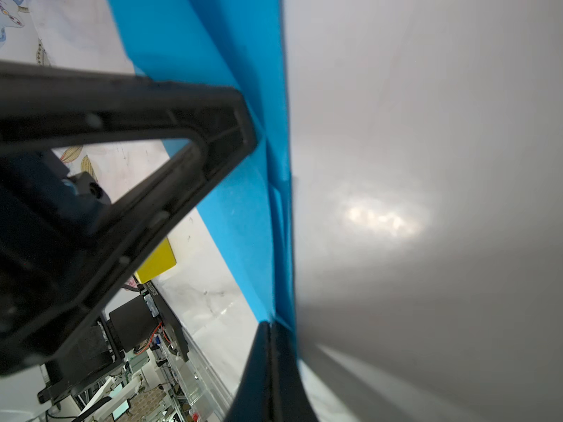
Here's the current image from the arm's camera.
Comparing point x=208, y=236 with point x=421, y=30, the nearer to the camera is point x=421, y=30.
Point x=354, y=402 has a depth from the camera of 79 millimetres.
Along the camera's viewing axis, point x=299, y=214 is 65 millimetres out.
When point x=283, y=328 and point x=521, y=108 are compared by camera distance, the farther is point x=283, y=328.
